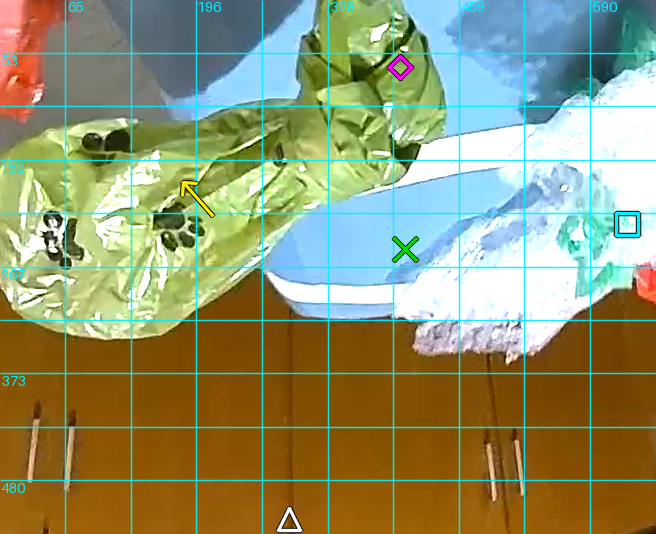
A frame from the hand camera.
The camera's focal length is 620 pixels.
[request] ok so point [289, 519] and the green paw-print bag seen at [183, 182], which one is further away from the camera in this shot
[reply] Point [289, 519] is deeper.
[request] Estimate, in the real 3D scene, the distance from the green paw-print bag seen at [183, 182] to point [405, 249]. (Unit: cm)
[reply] Just about 22.0 cm.
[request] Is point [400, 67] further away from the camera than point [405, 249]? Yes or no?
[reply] no
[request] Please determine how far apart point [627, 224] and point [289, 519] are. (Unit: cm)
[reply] My estimate is 87.9 cm.
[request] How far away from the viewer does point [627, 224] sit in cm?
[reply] I'd say 18.6 cm.
